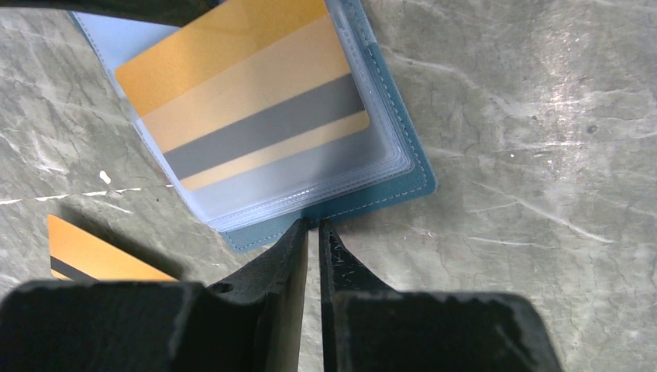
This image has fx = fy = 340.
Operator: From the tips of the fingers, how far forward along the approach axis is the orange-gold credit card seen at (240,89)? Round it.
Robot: Approx. 2cm.
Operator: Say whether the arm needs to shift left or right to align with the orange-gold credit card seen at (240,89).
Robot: Left.
